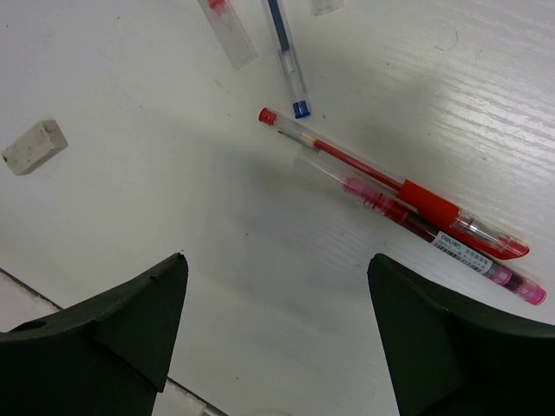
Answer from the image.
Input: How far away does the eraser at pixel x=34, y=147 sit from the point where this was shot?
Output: ~24.0 cm
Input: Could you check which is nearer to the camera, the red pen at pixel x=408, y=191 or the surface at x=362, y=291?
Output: the red pen at pixel x=408, y=191
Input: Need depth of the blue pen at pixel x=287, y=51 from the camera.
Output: ~17.2 cm
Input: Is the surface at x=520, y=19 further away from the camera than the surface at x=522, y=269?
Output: no
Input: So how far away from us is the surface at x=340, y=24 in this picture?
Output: ~16.4 cm
